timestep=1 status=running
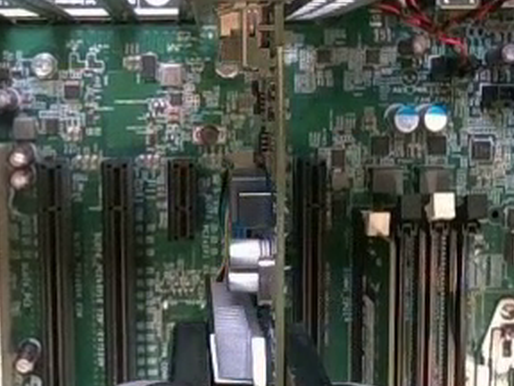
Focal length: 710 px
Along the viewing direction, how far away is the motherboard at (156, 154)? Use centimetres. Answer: approximately 22.5 centimetres
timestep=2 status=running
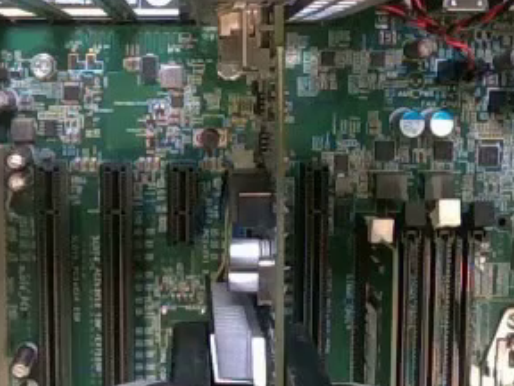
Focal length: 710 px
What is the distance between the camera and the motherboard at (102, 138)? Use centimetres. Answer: approximately 21.8 centimetres
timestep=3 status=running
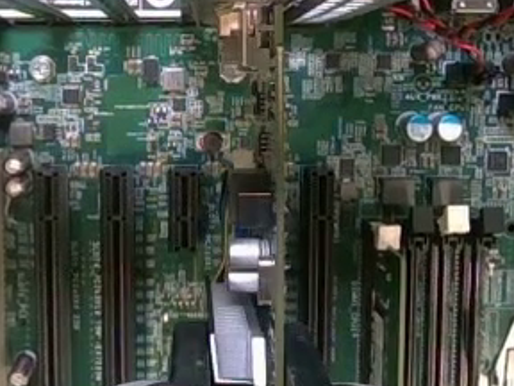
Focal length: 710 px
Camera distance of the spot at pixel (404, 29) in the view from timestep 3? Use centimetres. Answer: approximately 21.8 centimetres
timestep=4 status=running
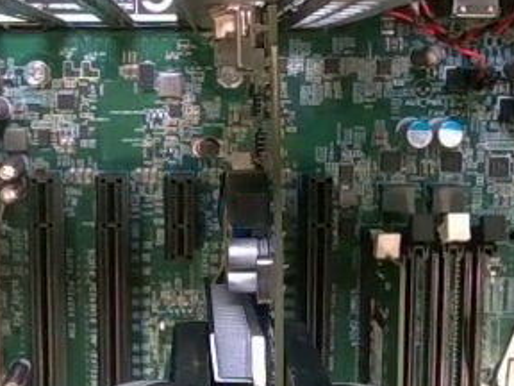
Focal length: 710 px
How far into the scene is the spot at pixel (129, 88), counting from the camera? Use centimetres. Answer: approximately 20.9 centimetres
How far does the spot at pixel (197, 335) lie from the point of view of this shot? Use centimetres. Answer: approximately 14.0 centimetres
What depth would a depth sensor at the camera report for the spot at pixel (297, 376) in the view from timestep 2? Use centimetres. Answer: approximately 12.1 centimetres
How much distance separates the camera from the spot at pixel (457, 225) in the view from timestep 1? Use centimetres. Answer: approximately 22.8 centimetres
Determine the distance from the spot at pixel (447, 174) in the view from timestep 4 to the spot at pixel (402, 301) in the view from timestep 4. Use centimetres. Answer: approximately 4.1 centimetres
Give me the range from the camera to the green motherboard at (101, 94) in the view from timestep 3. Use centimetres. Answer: approximately 21.1 centimetres
